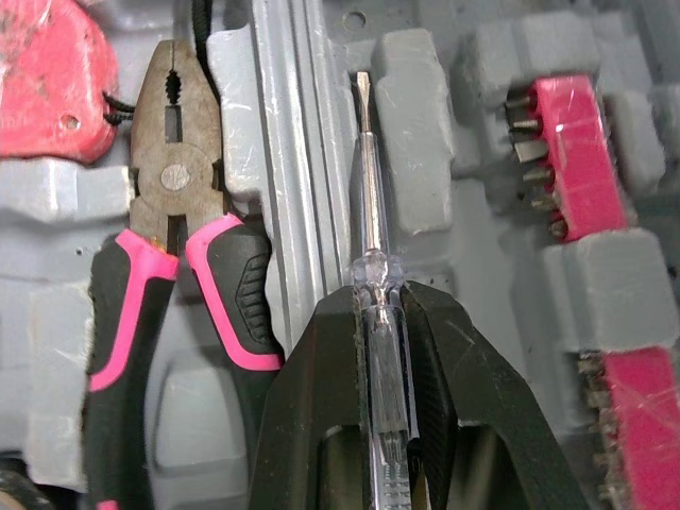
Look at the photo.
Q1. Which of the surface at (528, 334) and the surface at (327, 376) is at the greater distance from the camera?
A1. The surface at (528, 334).

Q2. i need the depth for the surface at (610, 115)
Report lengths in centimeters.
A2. Looks like 11.6 cm.

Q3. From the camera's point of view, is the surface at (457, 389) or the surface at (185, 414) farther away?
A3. The surface at (185, 414) sits farther back.

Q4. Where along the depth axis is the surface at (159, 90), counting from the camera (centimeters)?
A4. It's 11.8 cm away.

